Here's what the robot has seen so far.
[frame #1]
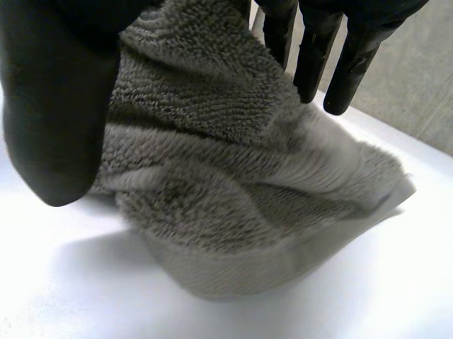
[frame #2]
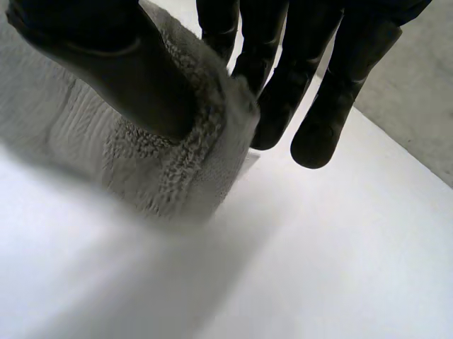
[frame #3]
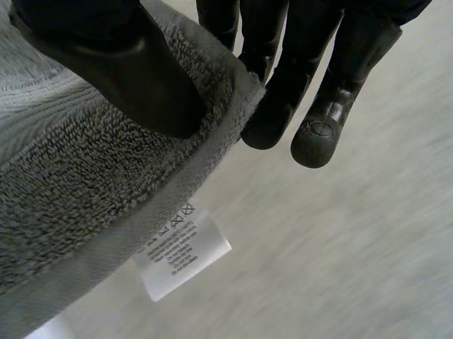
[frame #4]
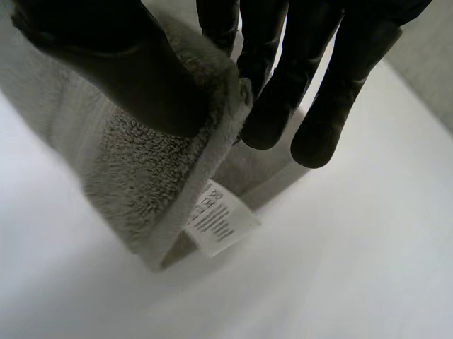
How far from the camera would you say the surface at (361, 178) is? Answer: approx. 34.8 centimetres
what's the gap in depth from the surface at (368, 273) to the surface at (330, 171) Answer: approx. 4.6 centimetres
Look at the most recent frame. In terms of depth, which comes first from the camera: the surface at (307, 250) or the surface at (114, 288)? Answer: the surface at (114, 288)
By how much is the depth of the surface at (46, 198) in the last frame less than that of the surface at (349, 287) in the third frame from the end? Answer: 7.0 centimetres
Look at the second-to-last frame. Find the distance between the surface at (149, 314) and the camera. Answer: approx. 53.5 centimetres
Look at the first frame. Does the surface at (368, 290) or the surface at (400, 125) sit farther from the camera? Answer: the surface at (400, 125)
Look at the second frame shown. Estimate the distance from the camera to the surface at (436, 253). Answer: approx. 37.2 centimetres
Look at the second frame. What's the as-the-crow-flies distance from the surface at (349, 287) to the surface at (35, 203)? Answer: approx. 28.6 centimetres
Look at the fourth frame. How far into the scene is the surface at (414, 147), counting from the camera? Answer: approx. 45.0 centimetres
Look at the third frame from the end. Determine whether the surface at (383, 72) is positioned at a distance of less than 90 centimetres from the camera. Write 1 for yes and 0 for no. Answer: 1
